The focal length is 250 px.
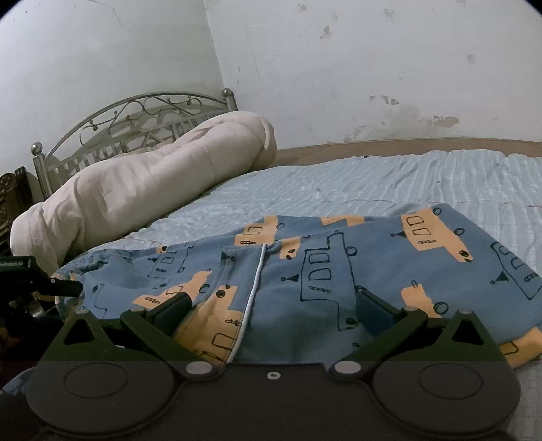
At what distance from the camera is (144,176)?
55.6 cm

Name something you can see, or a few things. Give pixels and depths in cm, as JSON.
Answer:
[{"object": "metal headboard", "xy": [135, 115], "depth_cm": 133.4}, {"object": "striped bedsheet", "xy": [372, 183], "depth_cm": 38.8}, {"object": "rolled duvet", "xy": [142, 183], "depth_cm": 54.2}, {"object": "pants", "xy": [305, 271], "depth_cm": 18.7}]

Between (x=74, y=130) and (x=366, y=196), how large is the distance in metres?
1.59

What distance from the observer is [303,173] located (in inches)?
22.57

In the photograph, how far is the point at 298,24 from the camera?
3.910ft

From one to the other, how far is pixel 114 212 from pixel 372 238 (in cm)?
53.1

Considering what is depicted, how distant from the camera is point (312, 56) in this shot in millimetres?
1273

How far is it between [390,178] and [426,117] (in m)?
1.02

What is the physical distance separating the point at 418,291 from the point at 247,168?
86.5 cm

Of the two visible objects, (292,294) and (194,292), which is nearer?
(292,294)

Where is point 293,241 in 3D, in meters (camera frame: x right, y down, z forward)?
(0.018, 0.007, 0.232)

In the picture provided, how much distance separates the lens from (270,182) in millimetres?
578

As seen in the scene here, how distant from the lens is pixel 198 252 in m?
0.27

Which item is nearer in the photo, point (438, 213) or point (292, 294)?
point (292, 294)

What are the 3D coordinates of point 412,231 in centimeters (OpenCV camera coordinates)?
(11.9, -0.1, 19.5)

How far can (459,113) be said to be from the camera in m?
0.90

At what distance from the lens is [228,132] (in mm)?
840

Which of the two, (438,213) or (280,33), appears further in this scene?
(280,33)
